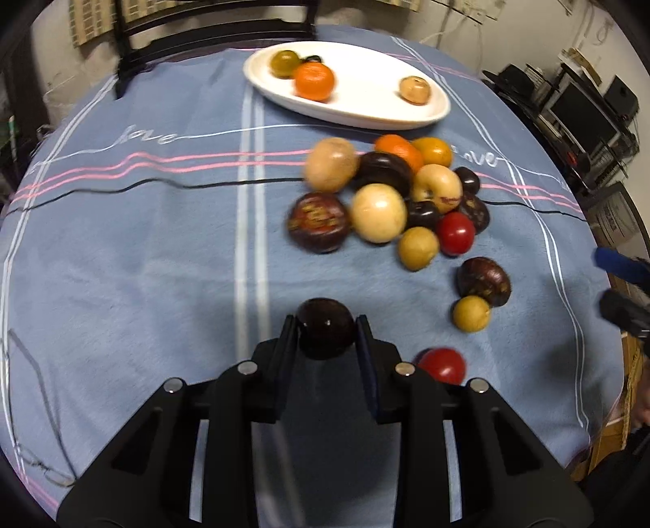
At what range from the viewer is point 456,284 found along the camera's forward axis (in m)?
0.167

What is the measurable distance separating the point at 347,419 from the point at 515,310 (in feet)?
0.522

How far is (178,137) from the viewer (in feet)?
0.633

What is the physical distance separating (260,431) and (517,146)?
46.5 cm

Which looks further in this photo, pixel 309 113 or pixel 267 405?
pixel 309 113

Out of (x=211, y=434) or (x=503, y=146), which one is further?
(x=503, y=146)

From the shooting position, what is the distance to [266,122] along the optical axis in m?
0.215

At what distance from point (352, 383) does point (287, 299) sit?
0.062m

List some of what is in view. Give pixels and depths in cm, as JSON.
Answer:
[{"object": "dark purple round fruit", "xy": [325, 326], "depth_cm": 11.1}, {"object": "red tomato", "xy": [443, 364], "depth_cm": 11.7}, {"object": "white oval plate", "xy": [366, 106], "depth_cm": 24.5}]

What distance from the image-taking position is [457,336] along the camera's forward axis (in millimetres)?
146

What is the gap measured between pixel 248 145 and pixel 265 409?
205 mm

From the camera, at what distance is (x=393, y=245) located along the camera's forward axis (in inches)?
6.87

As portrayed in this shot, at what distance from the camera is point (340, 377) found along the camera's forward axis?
0.418ft

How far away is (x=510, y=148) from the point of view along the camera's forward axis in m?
0.268

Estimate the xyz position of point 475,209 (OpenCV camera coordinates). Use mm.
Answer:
(127, -40, 180)

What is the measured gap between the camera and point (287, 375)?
0.084 m

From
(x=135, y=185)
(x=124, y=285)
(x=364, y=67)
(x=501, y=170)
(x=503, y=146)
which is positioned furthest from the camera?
(x=364, y=67)

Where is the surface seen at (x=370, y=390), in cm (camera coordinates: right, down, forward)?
(1.6, 4.6, 7.6)
